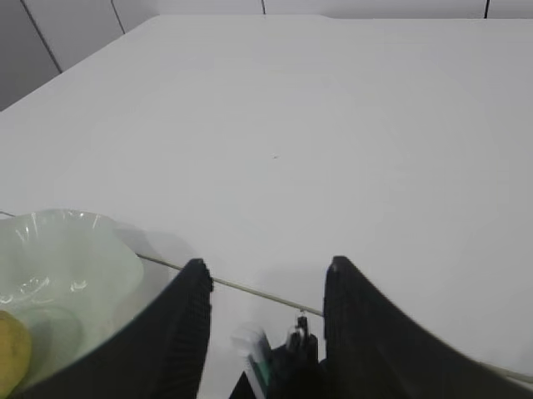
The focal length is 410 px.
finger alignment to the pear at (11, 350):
17.0 cm left / 14.5 cm down
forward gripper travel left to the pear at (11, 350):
11.2 cm
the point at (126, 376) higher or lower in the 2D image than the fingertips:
lower
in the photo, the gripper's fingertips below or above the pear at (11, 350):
above
